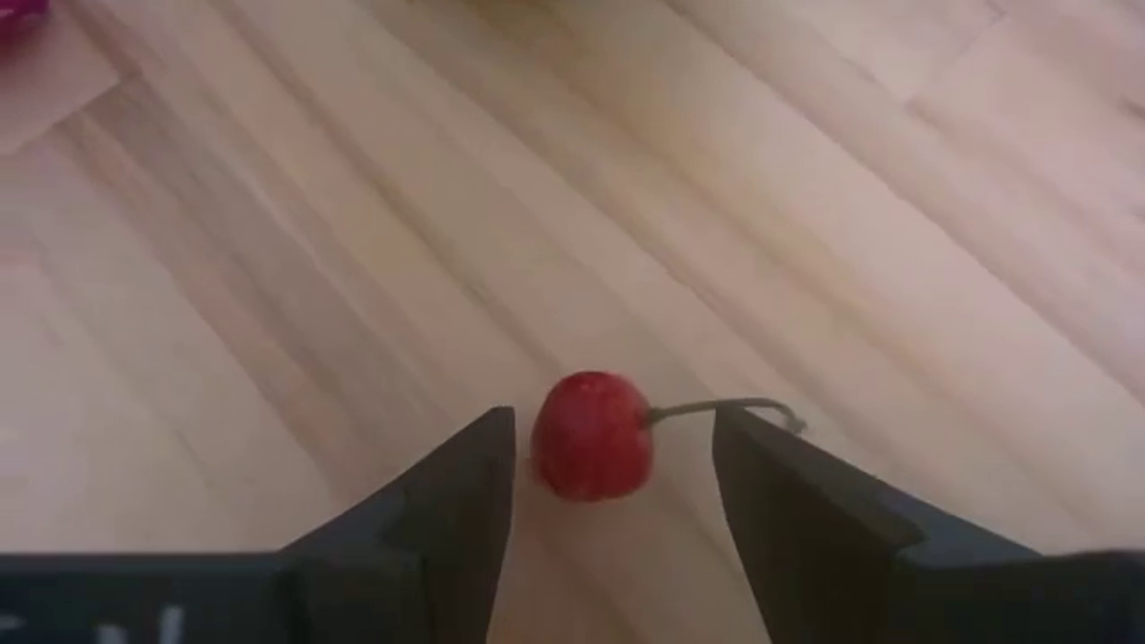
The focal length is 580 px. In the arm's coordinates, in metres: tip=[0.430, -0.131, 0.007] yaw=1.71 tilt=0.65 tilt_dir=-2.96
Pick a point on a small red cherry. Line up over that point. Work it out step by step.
Small red cherry: pixel (591, 433)
Spot straight below the gripper: (621, 426)
Offset right in the image ≈ -0.006 m
Offset up in the image ≈ -0.001 m
Image right, in the arm's axes = (cos(yaw), sin(yaw)) = (cos(1.71), sin(1.71)) = (-0.139, 0.990)
Image up, in the arm's axes = (-sin(yaw), cos(yaw)) = (-0.990, -0.139)
Move = offset right · image right + offset up · image up = -0.006 · (-0.139, 0.990) + (-0.001) · (-0.990, -0.139) = (0.002, -0.006) m
New position = tip + move = (0.430, -0.131) + (0.002, -0.006) = (0.432, -0.137) m
Distance to move = √(0.002² + (-0.006)²) = 0.006 m
Lined up already (within 0.02 m)? 0.006 < 0.02, so yes
